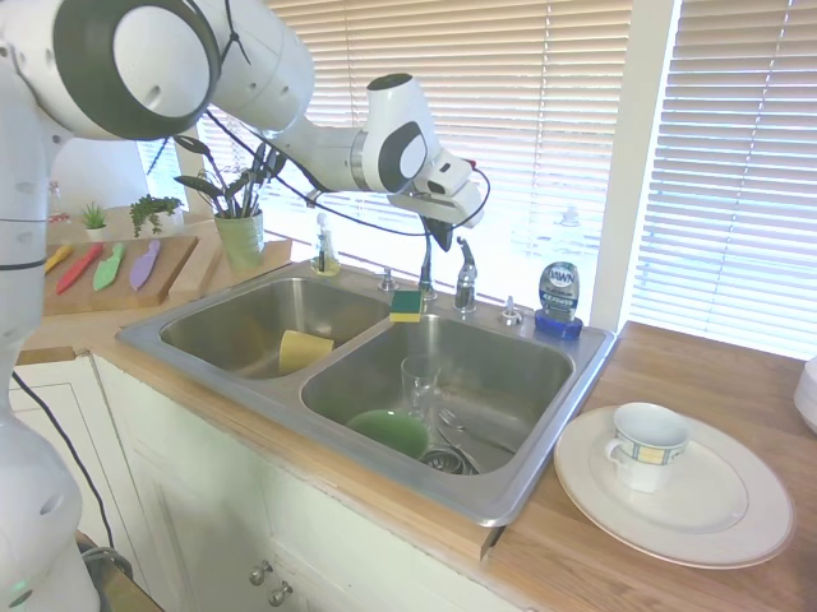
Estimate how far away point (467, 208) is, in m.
0.79
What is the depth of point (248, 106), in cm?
48.8
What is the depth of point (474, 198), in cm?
79.7
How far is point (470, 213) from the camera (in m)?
0.80
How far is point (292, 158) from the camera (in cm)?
69.8
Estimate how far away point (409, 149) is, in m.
0.69
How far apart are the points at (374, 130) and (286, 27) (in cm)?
21.2
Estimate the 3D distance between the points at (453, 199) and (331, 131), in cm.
21.1
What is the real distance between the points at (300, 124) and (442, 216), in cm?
28.5
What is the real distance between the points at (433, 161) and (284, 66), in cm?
33.6
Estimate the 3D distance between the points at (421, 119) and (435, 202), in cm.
15.1
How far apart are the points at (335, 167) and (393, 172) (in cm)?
9.1
